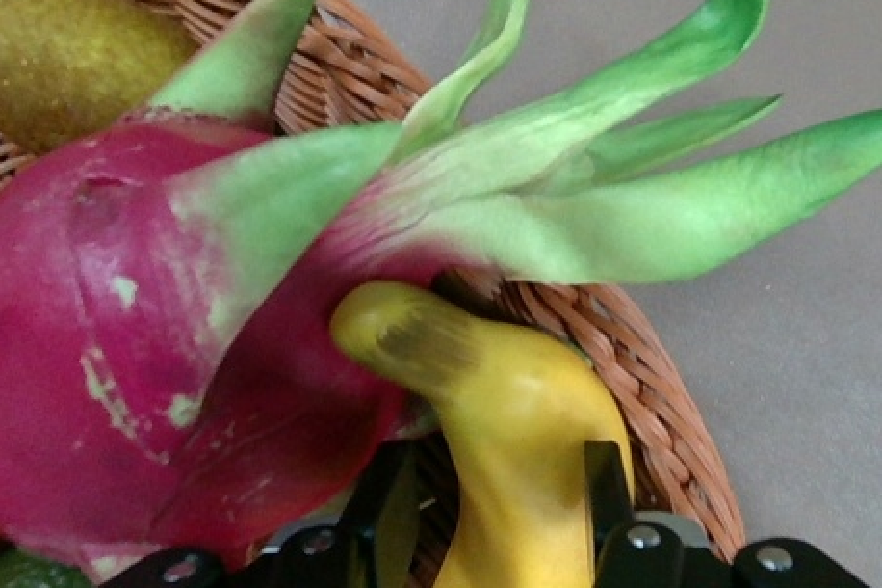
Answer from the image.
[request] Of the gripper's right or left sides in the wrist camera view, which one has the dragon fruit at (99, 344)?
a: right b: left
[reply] b
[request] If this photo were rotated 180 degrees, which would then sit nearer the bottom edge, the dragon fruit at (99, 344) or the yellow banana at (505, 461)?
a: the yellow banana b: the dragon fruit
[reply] b
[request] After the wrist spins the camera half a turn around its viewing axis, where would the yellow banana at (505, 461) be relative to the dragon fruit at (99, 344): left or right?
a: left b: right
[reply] a
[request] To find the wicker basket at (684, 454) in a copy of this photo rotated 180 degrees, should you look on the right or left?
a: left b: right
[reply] a
